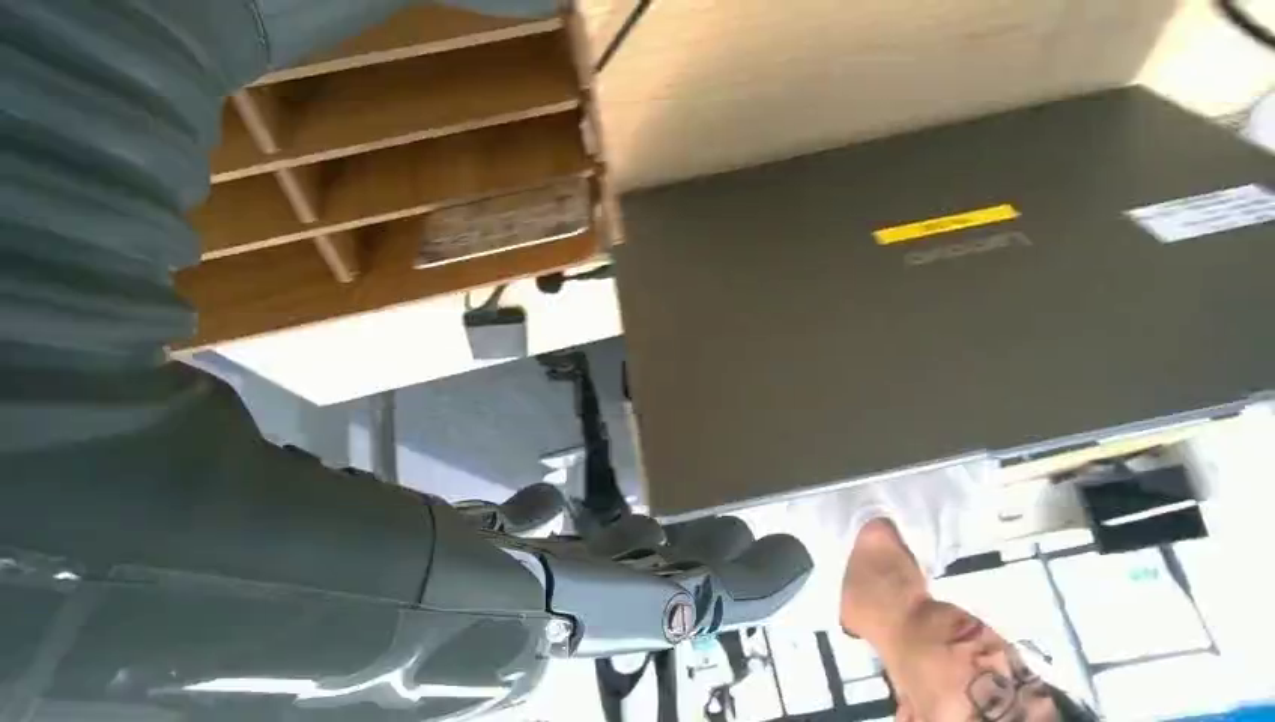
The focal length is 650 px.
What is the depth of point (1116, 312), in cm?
28.0
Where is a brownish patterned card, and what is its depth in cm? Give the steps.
Pixel: (505, 221)
Edges: (420, 243), (591, 200)
Size in the image = √((591 - 420)² + (243 - 200)²) = 176 px
True size ≈ 5.7 cm
Distance from the camera = focal length × true size / size in the image = 650 × 5.7 / 176 = 21.1 cm
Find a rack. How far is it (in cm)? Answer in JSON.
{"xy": [391, 137], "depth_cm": 20.9}
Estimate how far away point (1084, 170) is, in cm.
35.6
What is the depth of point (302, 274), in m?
0.25
